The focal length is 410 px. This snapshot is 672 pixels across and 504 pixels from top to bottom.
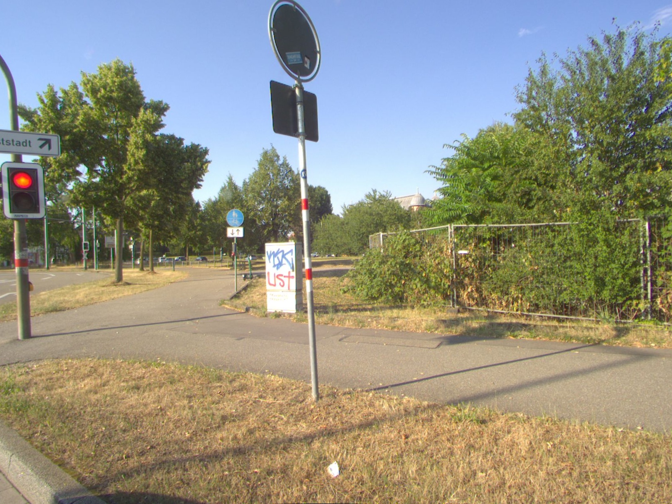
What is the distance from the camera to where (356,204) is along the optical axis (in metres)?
75.0

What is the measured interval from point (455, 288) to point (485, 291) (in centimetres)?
69

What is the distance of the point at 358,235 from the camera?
6143 centimetres

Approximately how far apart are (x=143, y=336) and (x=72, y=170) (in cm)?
1172

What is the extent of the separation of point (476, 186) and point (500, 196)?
747 millimetres

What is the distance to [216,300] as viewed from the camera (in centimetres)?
1224

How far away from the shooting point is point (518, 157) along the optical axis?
888 cm

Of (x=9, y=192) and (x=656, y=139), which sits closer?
(x=656, y=139)

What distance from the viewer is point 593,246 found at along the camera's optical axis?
7.89 meters

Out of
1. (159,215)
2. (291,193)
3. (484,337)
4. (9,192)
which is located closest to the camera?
(484,337)

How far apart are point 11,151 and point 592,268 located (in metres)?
10.8

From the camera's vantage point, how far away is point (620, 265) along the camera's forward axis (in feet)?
24.9

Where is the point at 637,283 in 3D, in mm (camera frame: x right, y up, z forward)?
(5763, -590, 8135)

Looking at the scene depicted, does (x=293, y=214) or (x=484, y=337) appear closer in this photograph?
(x=484, y=337)

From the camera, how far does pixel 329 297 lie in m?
12.8

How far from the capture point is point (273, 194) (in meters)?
32.5

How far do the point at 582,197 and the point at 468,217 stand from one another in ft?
9.15

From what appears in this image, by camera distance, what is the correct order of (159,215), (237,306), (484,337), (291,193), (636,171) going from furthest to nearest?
1. (291,193)
2. (159,215)
3. (237,306)
4. (636,171)
5. (484,337)

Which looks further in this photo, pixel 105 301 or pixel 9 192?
pixel 9 192

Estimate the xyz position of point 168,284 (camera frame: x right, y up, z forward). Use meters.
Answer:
(-7.83, -1.48, 18.94)

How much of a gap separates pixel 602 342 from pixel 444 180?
6.63m

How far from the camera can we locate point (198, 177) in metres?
18.4

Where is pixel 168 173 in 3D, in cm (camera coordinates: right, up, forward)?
(-750, 336, 1817)
